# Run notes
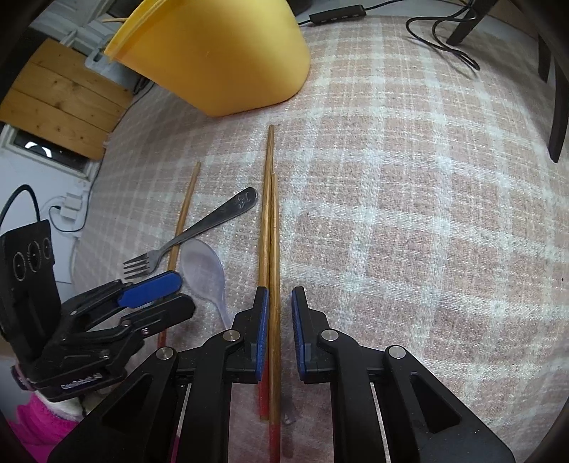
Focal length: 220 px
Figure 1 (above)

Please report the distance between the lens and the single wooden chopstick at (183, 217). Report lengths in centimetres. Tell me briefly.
Looks like 18.7cm.
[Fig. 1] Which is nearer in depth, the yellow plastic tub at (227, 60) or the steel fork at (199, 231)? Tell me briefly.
The yellow plastic tub is in front.
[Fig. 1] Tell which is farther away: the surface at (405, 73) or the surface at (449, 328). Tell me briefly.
The surface at (405, 73) is further away.
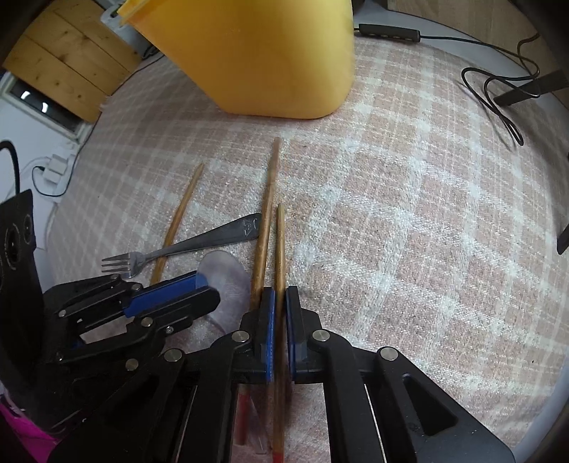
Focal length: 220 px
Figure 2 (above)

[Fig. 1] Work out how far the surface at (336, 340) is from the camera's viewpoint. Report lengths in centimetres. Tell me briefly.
Somewhere near 7.5cm.
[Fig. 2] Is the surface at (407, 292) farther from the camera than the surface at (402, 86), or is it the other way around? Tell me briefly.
The surface at (402, 86) is more distant.
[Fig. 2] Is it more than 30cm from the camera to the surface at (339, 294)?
No
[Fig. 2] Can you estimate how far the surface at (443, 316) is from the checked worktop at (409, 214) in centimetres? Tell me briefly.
Just about 6.1cm.
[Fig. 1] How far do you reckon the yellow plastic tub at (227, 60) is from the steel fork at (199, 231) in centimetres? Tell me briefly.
I get 13.7cm.
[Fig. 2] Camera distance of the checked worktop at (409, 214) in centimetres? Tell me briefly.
Approximately 10.7cm.
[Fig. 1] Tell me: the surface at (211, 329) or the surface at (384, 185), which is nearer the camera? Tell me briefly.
The surface at (384, 185), it seems.
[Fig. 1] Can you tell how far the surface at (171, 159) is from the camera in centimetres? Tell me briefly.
That's 22.4cm.
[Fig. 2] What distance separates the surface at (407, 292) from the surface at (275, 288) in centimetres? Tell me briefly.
Around 7.3cm, point to point.
